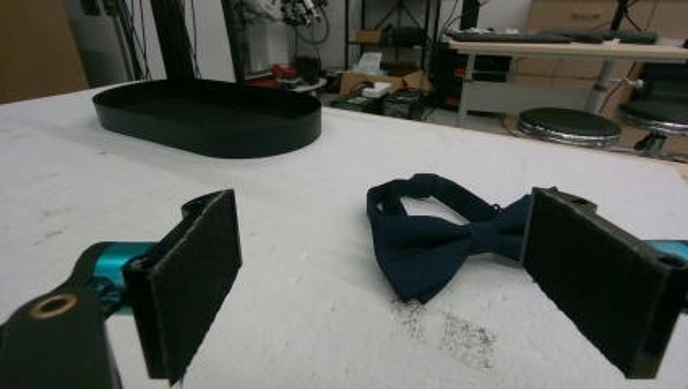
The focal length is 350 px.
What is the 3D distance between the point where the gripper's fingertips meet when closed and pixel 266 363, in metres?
0.079

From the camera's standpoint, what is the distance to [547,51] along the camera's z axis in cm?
116.4

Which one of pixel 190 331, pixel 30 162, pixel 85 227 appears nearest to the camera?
pixel 190 331

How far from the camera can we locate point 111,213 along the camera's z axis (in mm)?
243

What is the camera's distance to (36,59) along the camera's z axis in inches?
62.37

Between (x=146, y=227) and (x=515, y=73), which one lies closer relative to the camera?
(x=146, y=227)

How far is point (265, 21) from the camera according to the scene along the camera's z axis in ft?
9.277

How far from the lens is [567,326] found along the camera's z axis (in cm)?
16.2

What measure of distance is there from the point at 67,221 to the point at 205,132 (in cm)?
13.0

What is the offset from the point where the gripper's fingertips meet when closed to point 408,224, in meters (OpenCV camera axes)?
(0.027, 0.008, 0.084)

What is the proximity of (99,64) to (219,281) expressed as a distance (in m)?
2.528

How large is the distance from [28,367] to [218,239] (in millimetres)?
43

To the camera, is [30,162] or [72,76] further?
[72,76]

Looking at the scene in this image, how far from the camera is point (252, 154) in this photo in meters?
0.331

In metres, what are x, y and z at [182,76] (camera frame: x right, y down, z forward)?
(-0.674, -0.500, 1.477)

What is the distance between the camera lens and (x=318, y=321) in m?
0.163

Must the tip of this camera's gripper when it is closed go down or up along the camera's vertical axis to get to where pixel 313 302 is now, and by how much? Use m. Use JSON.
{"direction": "down", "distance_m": 0.044}

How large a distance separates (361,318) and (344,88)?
8.864 feet

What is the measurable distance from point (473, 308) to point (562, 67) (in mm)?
2349

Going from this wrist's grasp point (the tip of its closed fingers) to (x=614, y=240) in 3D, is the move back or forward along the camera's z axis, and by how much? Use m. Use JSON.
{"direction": "back", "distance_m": 0.043}

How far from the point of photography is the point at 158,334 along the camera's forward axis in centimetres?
6.0

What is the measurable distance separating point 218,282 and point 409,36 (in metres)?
3.104

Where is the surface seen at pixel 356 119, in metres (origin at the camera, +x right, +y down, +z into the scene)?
(0.018, -0.098, 0.454)

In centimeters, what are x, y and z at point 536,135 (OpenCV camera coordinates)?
(63.0, -19.6, 114.0)

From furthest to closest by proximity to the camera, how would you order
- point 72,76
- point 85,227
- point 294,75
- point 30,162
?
point 294,75, point 72,76, point 30,162, point 85,227

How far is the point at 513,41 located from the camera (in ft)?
4.029

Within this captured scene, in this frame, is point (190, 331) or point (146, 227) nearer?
point (190, 331)
